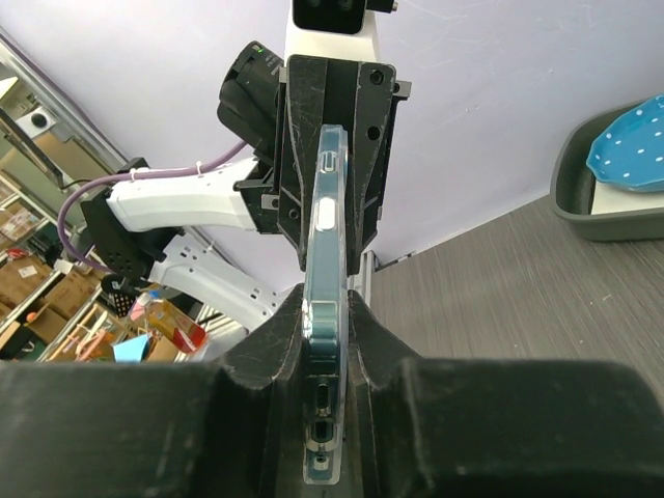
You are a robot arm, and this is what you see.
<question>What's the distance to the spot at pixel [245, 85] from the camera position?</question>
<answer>12.1 in</answer>
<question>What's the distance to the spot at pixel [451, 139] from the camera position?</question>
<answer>27.7 in</answer>
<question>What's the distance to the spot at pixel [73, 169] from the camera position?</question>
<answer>28.9 in</answer>
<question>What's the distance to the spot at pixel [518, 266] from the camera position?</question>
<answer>23.4 in</answer>
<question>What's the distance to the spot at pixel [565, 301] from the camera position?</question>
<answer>20.0 in</answer>
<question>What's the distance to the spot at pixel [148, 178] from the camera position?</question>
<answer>17.6 in</answer>
